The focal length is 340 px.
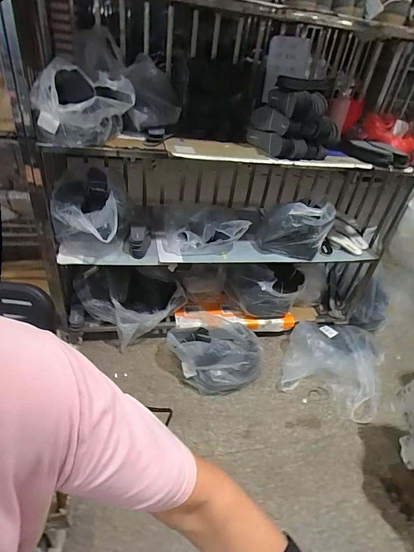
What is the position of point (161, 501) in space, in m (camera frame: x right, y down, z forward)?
(-0.039, 0.191, 0.289)

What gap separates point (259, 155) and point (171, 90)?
0.390m

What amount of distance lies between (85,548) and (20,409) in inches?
47.90

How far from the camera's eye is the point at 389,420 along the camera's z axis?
1.542 m

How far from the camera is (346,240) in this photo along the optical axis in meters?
1.693

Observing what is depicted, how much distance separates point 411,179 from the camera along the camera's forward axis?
4.946 feet

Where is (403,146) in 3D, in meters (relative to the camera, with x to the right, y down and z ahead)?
(0.849, -0.560, 1.474)

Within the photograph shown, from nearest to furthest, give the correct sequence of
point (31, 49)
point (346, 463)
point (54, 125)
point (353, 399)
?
point (54, 125) → point (31, 49) → point (346, 463) → point (353, 399)

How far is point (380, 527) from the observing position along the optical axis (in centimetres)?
123.1

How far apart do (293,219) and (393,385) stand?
40.25 inches

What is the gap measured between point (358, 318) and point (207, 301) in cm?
85.3

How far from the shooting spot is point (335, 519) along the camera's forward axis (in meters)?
1.236

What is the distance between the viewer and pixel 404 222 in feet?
4.798

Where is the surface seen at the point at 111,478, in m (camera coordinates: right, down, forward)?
(-0.071, 0.151, 0.253)

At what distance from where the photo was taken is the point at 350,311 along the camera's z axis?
6.267ft

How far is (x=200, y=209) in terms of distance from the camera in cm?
164.9

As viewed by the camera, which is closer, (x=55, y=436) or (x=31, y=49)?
(x=55, y=436)

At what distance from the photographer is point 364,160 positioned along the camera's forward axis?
1.344 meters

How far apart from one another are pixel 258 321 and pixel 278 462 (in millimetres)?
658

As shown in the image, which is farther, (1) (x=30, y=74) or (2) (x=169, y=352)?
(2) (x=169, y=352)

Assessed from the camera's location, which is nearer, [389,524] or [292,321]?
[389,524]

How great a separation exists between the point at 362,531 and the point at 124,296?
133.8 centimetres

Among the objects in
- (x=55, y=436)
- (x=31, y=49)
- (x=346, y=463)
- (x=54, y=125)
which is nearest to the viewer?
(x=55, y=436)
